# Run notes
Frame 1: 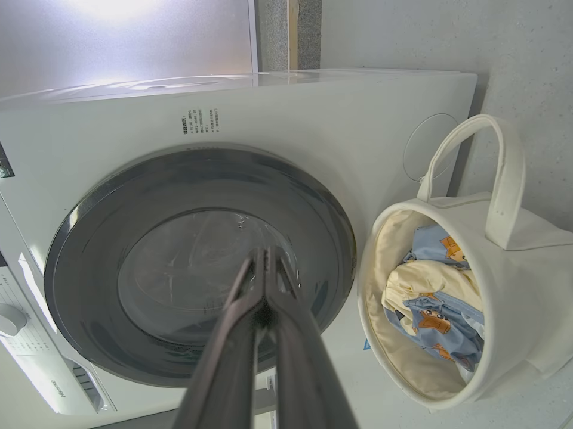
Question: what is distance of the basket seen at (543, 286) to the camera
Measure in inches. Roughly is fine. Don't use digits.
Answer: Twelve inches

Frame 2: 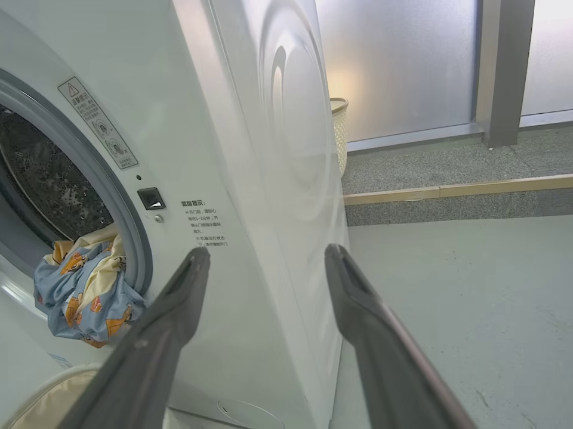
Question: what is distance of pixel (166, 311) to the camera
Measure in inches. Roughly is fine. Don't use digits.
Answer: Three inches

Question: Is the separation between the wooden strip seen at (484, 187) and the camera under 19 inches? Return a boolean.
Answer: False

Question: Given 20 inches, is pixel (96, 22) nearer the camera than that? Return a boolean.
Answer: True

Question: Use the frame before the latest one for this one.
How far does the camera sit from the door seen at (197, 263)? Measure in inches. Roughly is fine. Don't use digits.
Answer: Nineteen inches

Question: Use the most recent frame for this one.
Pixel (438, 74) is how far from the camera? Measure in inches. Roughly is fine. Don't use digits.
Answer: Forty-one inches

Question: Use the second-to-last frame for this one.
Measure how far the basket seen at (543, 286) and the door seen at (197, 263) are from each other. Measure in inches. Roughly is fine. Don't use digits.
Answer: Eighteen inches

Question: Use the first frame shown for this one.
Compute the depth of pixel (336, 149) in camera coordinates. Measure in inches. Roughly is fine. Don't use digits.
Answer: Seventeen inches

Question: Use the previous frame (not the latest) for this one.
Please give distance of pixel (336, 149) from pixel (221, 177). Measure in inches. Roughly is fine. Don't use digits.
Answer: Seven inches

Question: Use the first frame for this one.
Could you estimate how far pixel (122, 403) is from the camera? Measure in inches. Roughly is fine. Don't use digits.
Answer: Twenty-three inches

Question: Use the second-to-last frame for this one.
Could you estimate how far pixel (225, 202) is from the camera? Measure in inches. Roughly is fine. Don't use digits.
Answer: Sixteen inches

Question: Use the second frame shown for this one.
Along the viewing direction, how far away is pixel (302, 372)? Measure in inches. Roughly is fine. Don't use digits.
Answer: Fourteen inches

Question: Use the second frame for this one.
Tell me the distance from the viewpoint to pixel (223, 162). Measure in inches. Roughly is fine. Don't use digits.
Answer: Eight inches

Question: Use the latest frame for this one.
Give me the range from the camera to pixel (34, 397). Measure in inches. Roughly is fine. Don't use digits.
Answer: Seventeen inches

